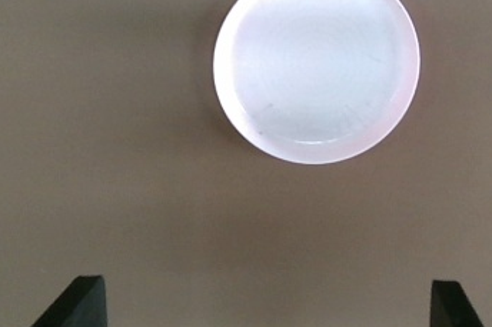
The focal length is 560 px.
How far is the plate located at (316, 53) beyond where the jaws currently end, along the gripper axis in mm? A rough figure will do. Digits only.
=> 351
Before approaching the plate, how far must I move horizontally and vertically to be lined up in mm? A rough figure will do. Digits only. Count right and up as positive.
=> +21, +55
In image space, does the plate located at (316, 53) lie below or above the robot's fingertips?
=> above
